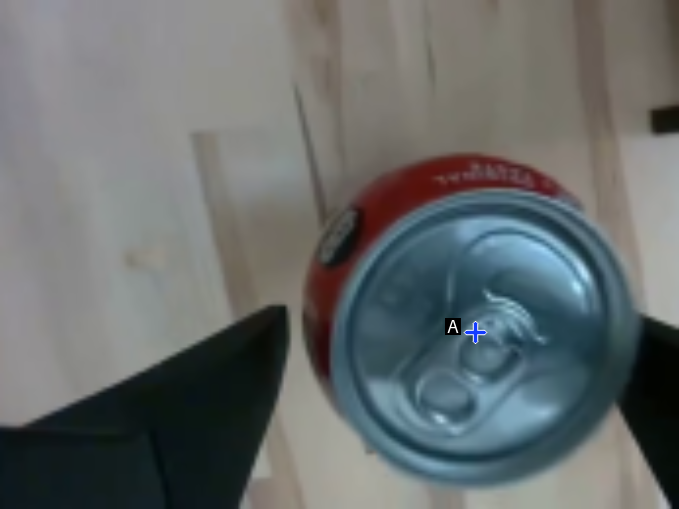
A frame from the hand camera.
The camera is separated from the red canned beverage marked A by 83 mm.
